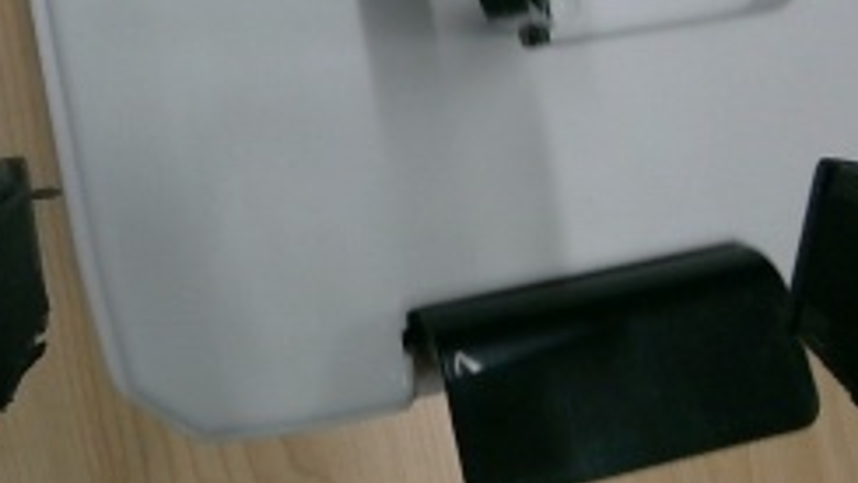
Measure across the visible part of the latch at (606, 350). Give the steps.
Actual size ~ 3.3 cm
Edge pixels: (587, 273), (636, 470)
Apparent size = sqrt((636 - 587)**2 + (470 - 273)**2) = 203 px
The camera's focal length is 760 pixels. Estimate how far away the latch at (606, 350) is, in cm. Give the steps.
Distance = focal length * actual size / apparent size = 760 * 3.3 / 203 = 12.4 cm
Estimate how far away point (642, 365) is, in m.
0.128
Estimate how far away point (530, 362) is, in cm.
12.6
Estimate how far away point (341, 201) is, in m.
0.138
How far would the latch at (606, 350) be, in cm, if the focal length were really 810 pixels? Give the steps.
Distance = focal length * actual size / apparent size = 810 * 3.3 / 203 = 13.2 cm
